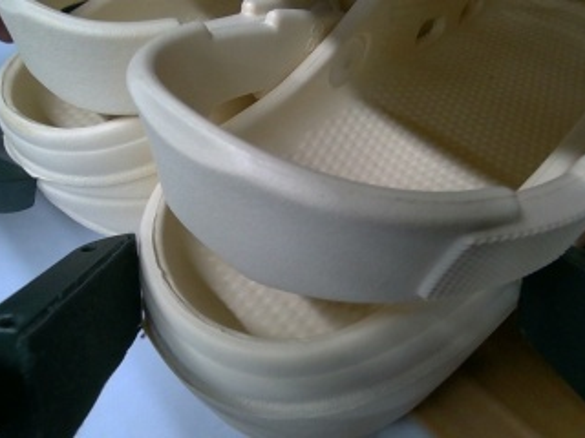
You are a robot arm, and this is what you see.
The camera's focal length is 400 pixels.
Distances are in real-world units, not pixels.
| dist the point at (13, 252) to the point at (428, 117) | 7.2 in |
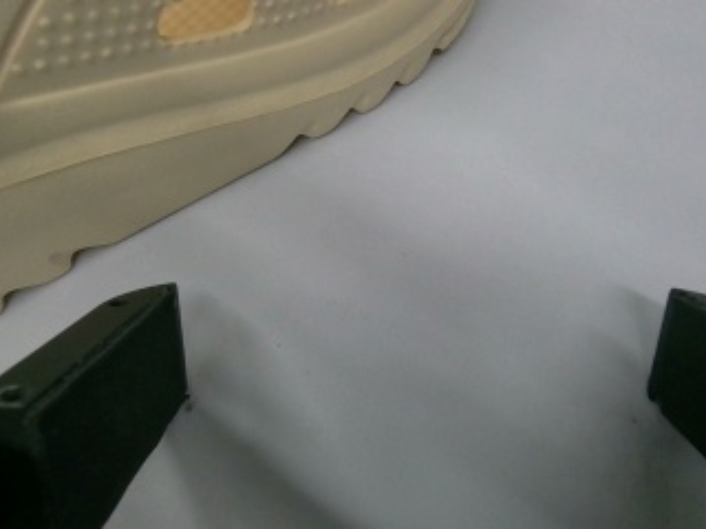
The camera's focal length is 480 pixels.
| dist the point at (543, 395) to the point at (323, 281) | 2.6 in |
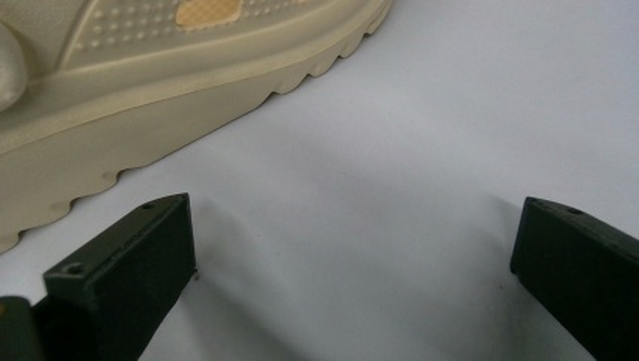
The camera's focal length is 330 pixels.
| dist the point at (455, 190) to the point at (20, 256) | 7.0 in |
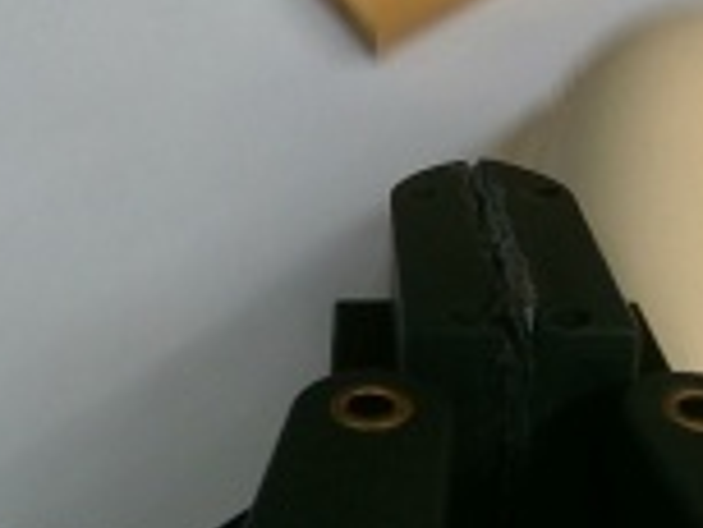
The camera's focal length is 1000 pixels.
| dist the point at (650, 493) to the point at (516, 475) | 0.6 in |
